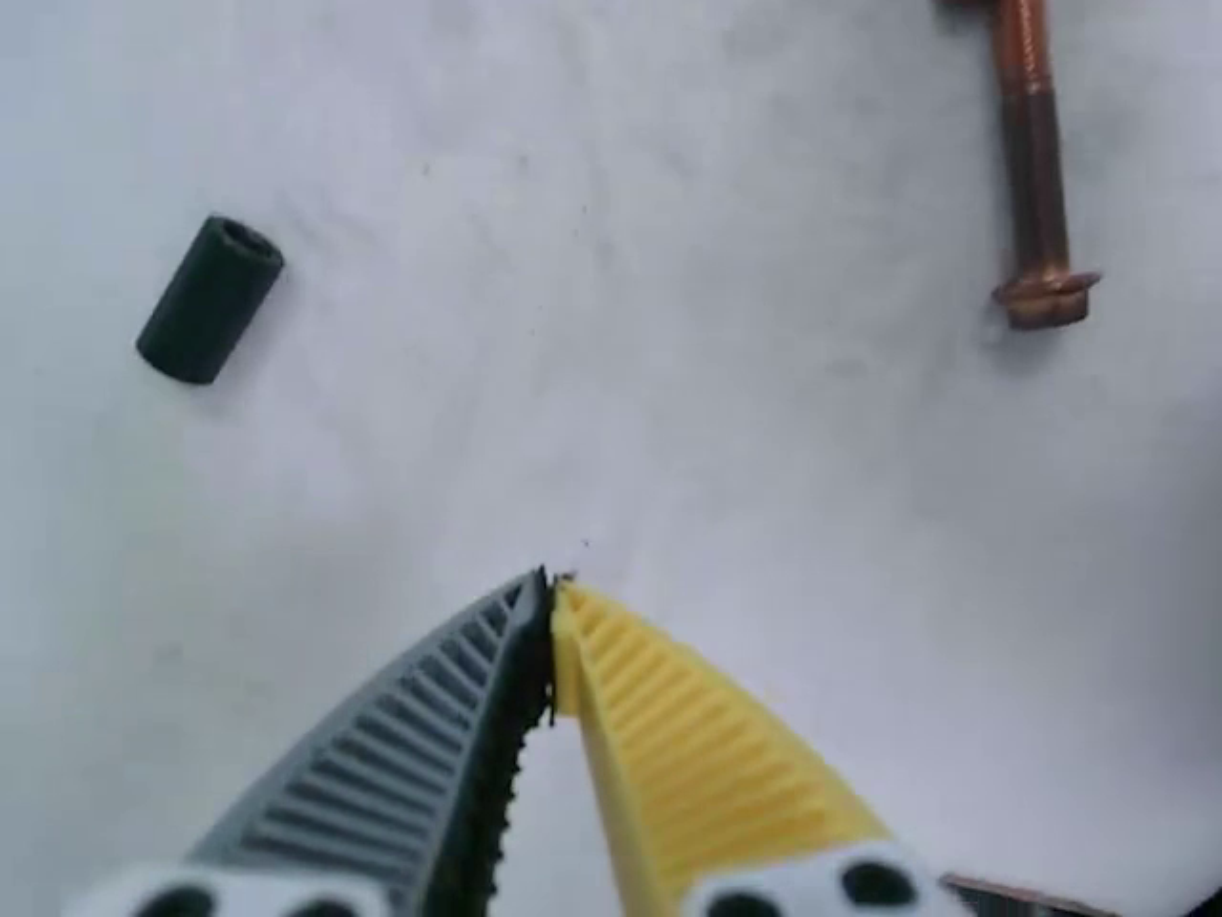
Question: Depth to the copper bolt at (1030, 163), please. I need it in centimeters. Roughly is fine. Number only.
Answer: 18

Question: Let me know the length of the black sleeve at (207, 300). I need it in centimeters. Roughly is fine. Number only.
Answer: 4

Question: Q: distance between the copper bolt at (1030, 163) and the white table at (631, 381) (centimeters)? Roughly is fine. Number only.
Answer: 10

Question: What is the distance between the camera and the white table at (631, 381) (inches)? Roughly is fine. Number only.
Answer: 8

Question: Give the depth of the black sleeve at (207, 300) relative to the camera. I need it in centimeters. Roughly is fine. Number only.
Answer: 21

